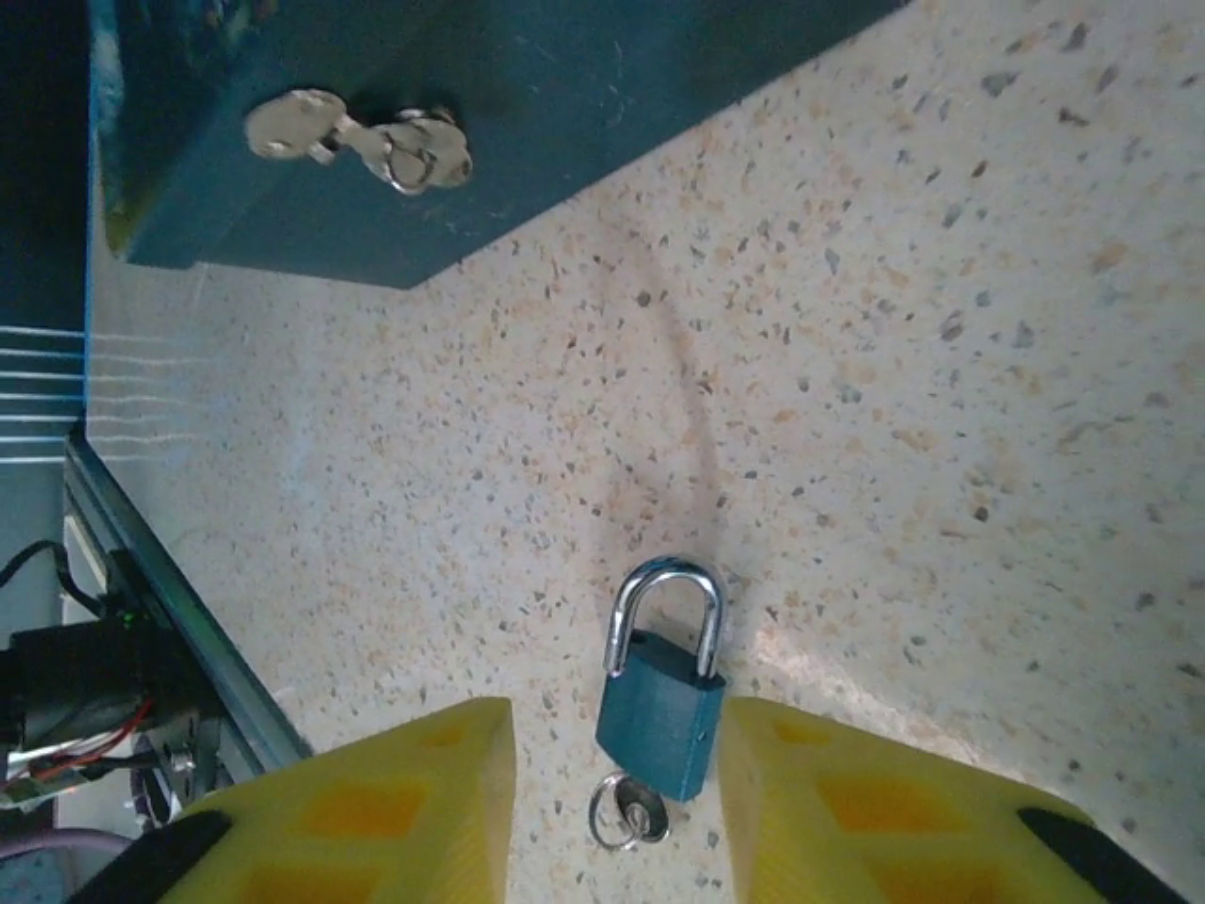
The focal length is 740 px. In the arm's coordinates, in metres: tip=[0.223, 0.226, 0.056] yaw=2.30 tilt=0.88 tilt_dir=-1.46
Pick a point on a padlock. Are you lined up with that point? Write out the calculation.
Padlock: at (663, 695)
Going straight down, the gripper lands at: (811, 660)
Gap right in the image ≈ -0.026 m
Gap up in the image ≈ -0.009 m
Image right, in the arm's axes = (cos(yaw), sin(yaw)) = (cos(2.30), sin(2.30)) = (-0.666, 0.746)
Image up, in the arm's axes = (-sin(yaw), cos(yaw)) = (-0.746, -0.666)
Move = gap right · image right + gap up · image up = -0.026 · (-0.666, 0.746) + (-0.009) · (-0.746, -0.666) = (0.024, -0.013) m
Target = tip + move = (0.223, 0.226) + (0.024, -0.013) = (0.247, 0.213) m
Length of the move = √(0.024² + (-0.013)²) = 0.027 m
Lined up (within 0.02 m)? 0.027 ≥ 0.02, so no
